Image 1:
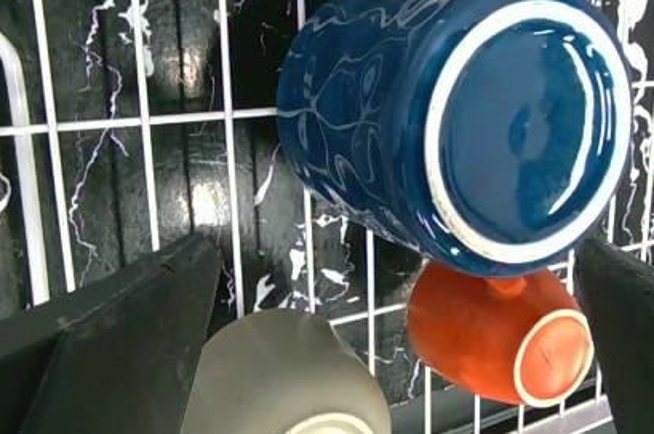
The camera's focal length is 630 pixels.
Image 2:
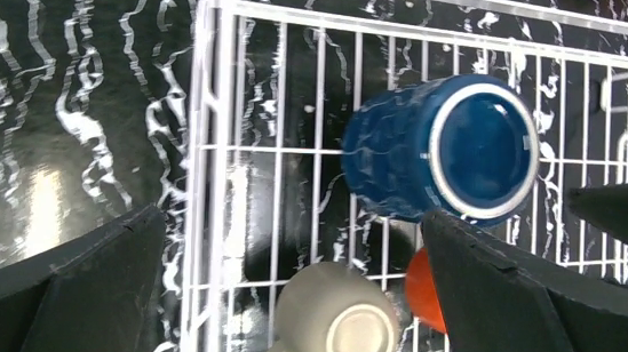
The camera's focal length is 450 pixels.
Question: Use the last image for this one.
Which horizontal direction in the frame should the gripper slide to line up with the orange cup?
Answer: Right

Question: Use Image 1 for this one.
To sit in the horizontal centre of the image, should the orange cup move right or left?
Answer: Left

